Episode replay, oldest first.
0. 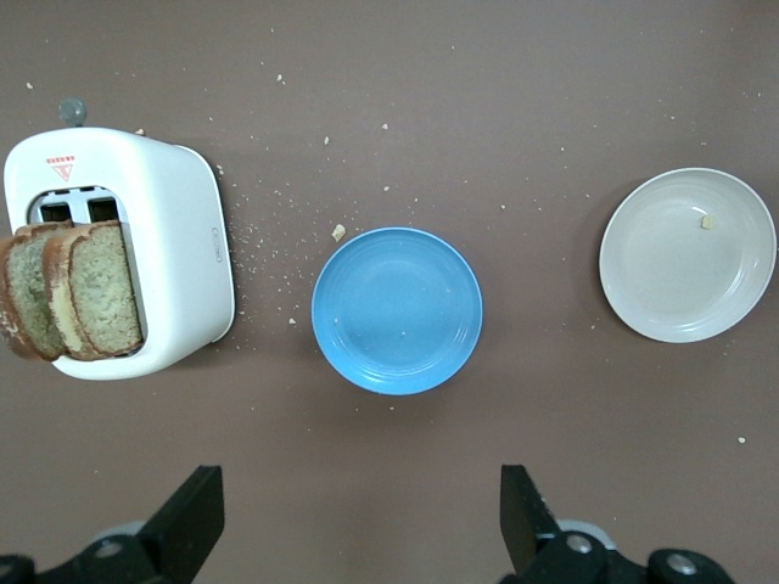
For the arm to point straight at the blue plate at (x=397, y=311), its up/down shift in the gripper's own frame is one centimetre up.
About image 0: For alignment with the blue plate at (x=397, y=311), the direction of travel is right.
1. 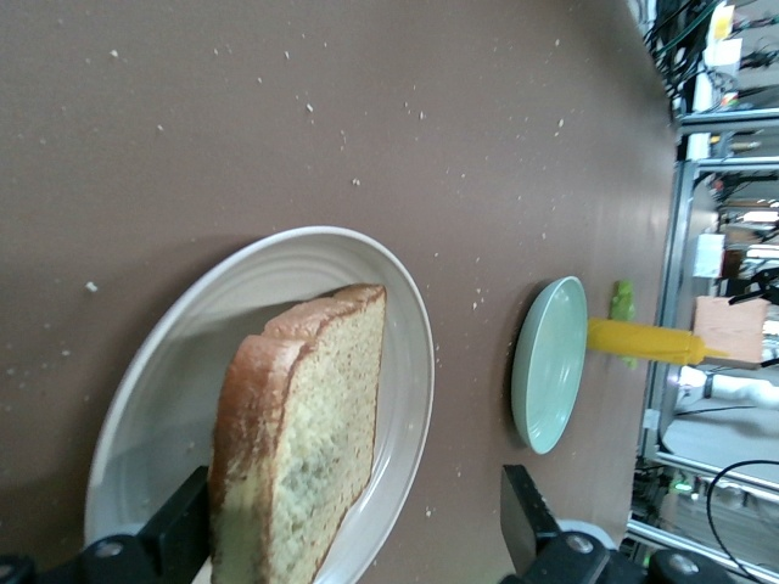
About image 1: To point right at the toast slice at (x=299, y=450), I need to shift two centimetres to the left and one centimetre up.
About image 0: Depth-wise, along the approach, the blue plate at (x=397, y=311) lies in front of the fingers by forty centimetres.
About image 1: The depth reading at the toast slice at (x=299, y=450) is sixteen centimetres.
